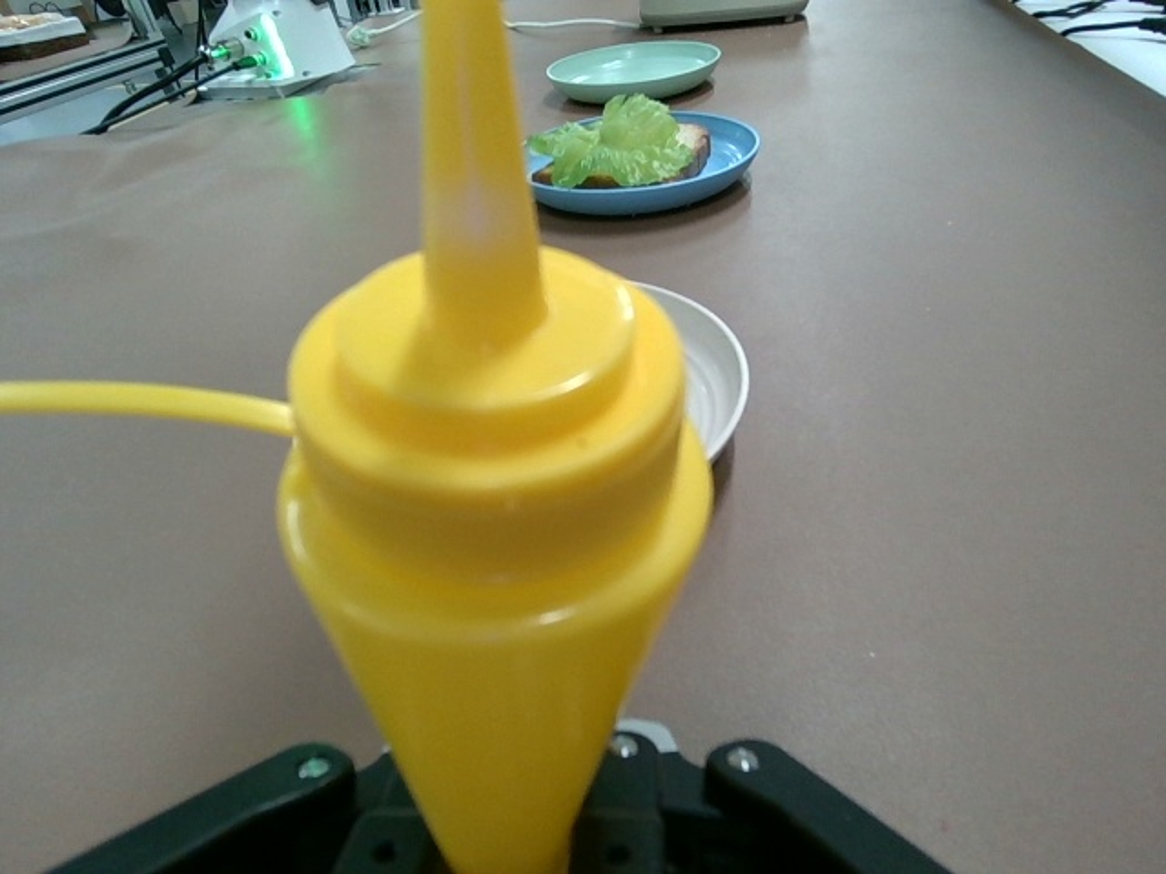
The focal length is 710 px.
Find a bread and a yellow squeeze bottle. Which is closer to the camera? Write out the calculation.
Bread: at (695, 135), depth: about 56.5 cm
Yellow squeeze bottle: at (496, 490), depth: about 5.9 cm
Compare the depths: 5.9 < 56.5
Answer: yellow squeeze bottle
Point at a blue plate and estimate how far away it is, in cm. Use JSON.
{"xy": [735, 141], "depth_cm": 56.7}
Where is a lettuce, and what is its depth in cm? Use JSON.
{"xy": [633, 146], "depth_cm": 53.4}
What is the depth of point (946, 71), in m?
0.717
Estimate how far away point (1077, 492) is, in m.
0.259
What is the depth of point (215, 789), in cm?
10.4
